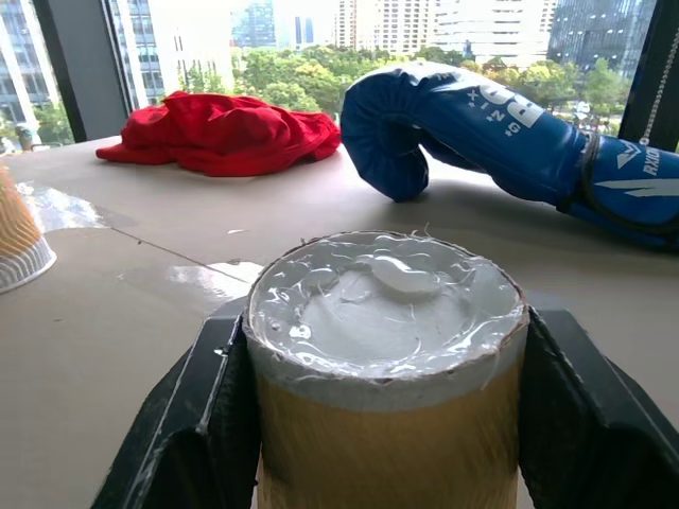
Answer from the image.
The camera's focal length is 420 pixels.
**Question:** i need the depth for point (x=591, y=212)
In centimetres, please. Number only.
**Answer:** 27.6

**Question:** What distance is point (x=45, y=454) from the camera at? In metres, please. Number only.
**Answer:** 0.143

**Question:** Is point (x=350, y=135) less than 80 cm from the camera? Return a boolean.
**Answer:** True

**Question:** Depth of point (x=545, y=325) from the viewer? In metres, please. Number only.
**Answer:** 0.072

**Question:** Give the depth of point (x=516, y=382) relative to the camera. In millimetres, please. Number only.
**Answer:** 70

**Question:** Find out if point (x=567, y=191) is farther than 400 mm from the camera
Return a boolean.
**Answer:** False

